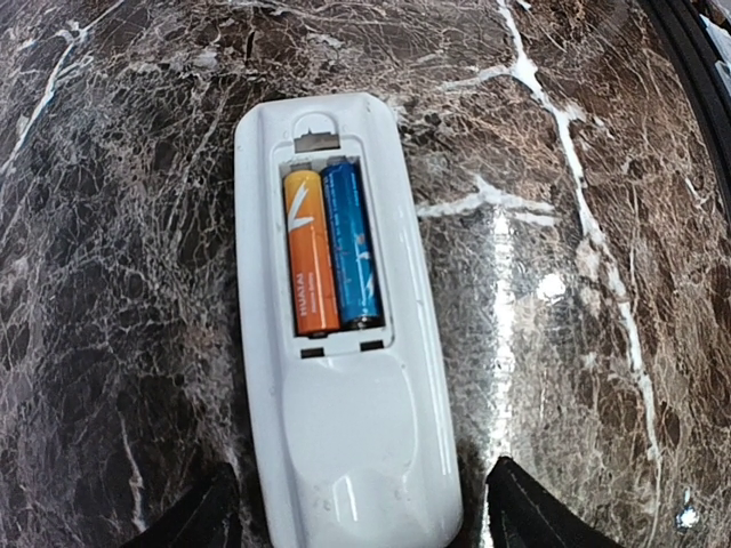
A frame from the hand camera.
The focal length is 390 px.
Input: Which one, up or down in the camera frame, makes the tool point straight at the blue battery at (359,303)?
Output: Up
Input: Please say if the orange battery at (313,282) is on the left or right of the tool.
Output: Left
Input: In the wrist cam view, is the orange battery at (313,282) up or down from where the gripper points, and by how much in cm?
Output: 4.8 cm up
